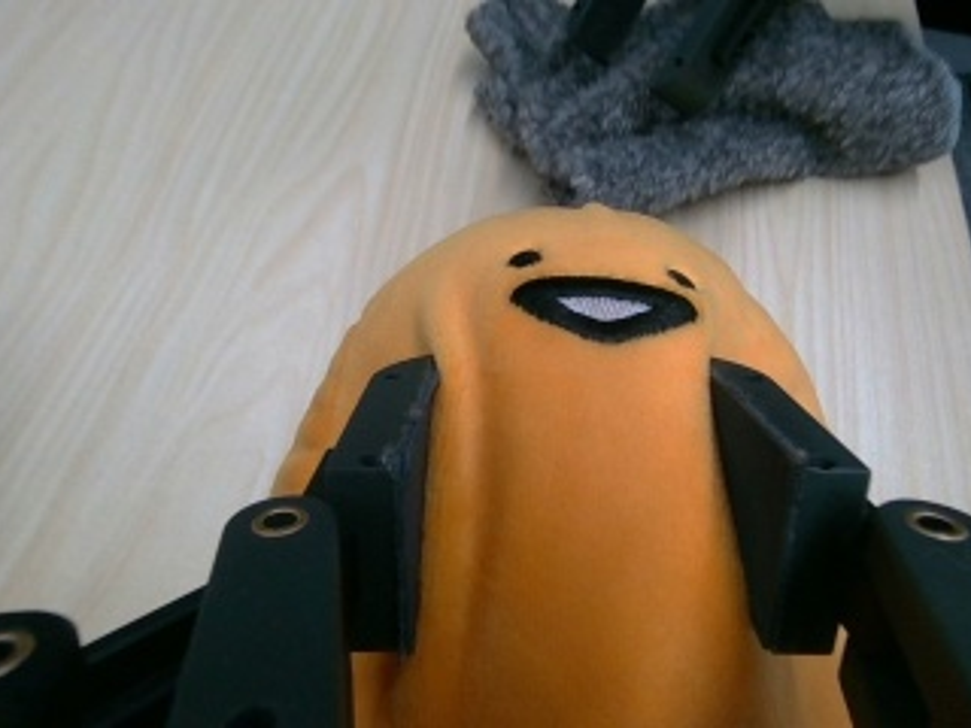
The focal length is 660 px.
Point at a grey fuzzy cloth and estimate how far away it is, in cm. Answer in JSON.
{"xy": [839, 101], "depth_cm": 23.2}
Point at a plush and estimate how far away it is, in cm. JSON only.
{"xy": [571, 310], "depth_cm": 10.0}
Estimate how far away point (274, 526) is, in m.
0.07
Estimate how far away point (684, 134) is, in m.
0.23
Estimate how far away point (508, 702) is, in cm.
7.8
